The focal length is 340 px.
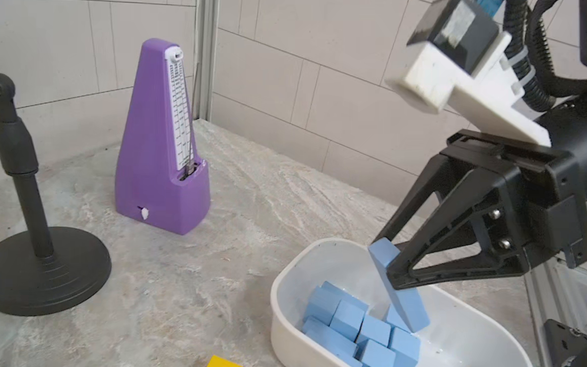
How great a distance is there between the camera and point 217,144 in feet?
2.213

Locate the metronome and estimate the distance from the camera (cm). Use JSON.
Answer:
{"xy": [161, 143], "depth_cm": 39.3}

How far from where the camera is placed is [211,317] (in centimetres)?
33.7

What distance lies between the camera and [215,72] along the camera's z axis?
0.752 metres

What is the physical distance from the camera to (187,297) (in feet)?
1.154

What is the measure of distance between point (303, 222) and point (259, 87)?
1.051ft

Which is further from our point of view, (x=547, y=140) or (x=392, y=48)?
(x=392, y=48)

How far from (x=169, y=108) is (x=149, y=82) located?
0.094 ft

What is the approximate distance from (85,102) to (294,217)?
362 millimetres

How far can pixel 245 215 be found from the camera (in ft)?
1.641

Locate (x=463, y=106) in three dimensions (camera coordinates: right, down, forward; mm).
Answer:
(95, -39, 198)

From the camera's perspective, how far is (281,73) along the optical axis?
694 millimetres

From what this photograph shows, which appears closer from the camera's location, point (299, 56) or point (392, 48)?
point (392, 48)

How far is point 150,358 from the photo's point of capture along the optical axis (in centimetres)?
28.5

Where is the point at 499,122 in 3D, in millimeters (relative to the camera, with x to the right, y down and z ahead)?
(115, -30, 194)

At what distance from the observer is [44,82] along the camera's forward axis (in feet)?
1.609

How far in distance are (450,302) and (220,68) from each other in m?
0.610

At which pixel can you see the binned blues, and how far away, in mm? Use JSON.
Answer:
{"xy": [356, 338], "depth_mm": 321}
